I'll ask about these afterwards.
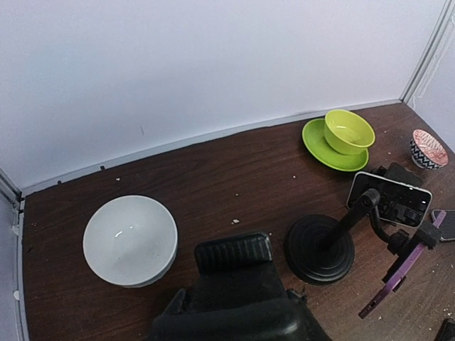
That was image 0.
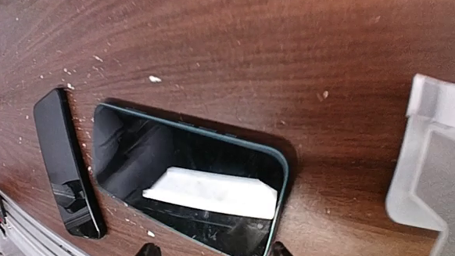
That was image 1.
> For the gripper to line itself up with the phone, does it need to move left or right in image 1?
left
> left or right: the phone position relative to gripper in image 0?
right
